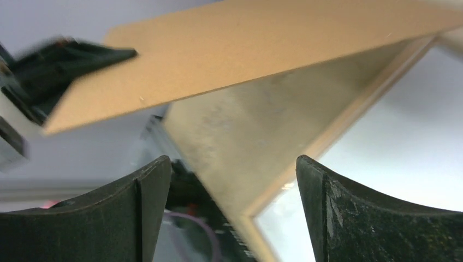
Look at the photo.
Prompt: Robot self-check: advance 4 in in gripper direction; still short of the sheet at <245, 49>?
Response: yep

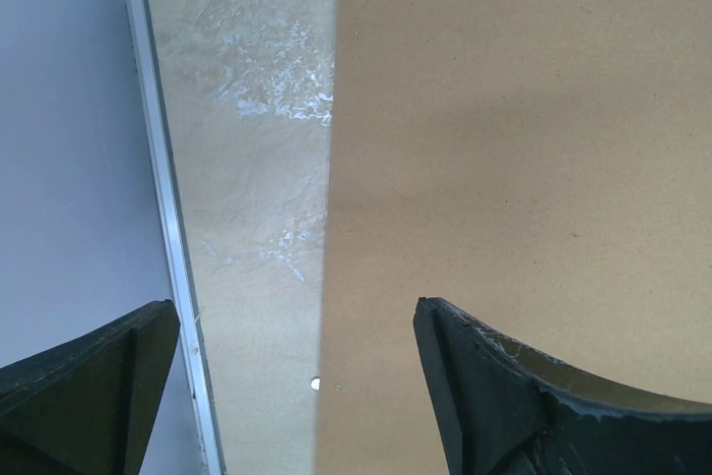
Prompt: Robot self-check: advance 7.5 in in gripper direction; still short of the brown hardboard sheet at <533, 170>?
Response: nope

